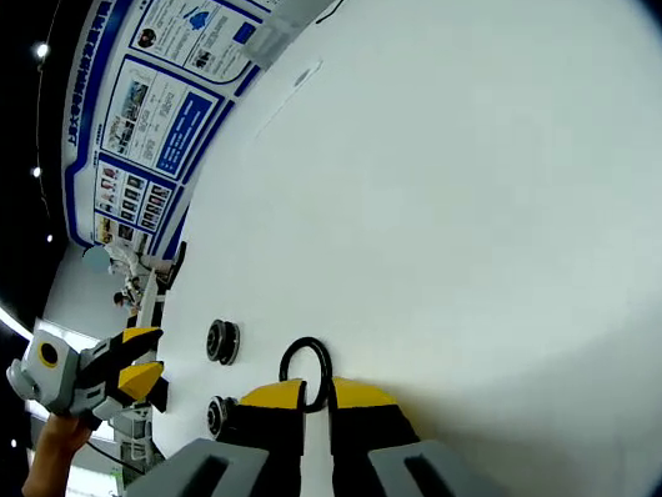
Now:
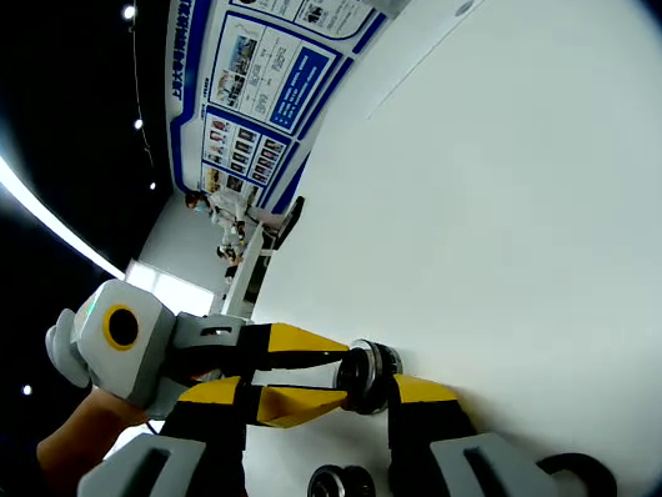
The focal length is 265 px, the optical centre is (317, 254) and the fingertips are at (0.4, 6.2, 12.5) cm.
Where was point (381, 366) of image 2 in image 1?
[226, 333]
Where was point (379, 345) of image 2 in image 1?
[227, 322]
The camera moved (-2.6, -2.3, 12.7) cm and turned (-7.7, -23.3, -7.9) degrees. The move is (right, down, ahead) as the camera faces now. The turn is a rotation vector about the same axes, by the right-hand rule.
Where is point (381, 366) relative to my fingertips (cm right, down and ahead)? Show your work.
Same point in image 1: (226, 333)
Lens distortion: small
Without the rotation = (226, 333) rotated by (7.7, 23.3, 7.9) degrees = (331, 287)
Disparity in y = 287 − 366 = -79 px
Pixels from centre = 287 − 254 = 33 px
Depth = (focal length × move down − pixels from centre × move ahead) / disparity = (265 × (-2.3) − 33 × 12.7) / (-79) = (-609.5 − 419.1) / (-79) = -1028.6 / (-79) = 13.0 cm
Right of the camera ≈ 3.5 cm
Down from the camera ≈ 6.0 cm
Offset = (right, down, depth) − fingertips = (3.5, 6.0, 13.0) − (0.4, 6.2, 12.5) = (3.1, -0.2, 0.5) cm
Between the fingers? maybe
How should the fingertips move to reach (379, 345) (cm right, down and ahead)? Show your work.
Same point in image 1: (227, 322)
Lens distortion: small
Without the rotation = (227, 322) rotated by (7.7, 23.3, 7.9) degrees = (333, 277)
Disparity in y = 277 − 345 = -68 px
Pixels from centre = 277 − 254 = 23 px
Depth = (focal length × move down − pixels from centre × move ahead) / disparity = (265 × (-2.3) − 23 × 12.7) / (-68) = (-609.5 − 292.1) / (-68) = -901.6 / (-68) = 13.3 cm
Right of the camera ≈ 3.3 cm
Down from the camera ≈ 4.8 cm
Offset = (right, down, depth) − fingertips = (3.3, 4.8, 13.3) − (0.4, 6.2, 12.5) = (2.9, -1.4, 0.8) cm
Between the fingers? maybe
